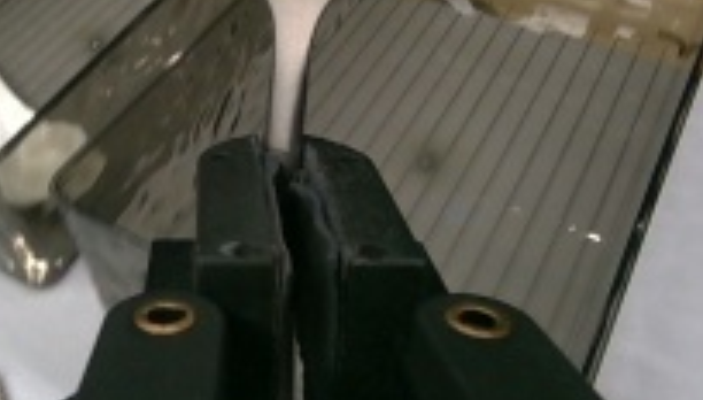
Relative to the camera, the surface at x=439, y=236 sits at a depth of 11.9 inches.
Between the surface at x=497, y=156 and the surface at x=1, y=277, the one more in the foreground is the surface at x=1, y=277.
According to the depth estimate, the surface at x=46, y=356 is 10.3 inches from the camera.
